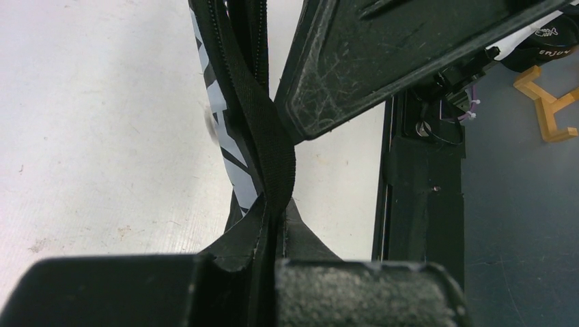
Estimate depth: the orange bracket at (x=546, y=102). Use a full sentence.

The camera is separated from the orange bracket at (x=546, y=102) by 58.4 cm.

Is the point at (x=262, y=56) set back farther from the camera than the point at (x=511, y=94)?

No.

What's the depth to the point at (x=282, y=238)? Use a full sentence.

The distance from the camera to the point at (x=282, y=238) is 8.9 cm.

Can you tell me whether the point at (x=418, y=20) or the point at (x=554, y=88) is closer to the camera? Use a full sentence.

In the depth comparison of the point at (x=418, y=20) and the point at (x=554, y=88), the closer one is the point at (x=418, y=20).

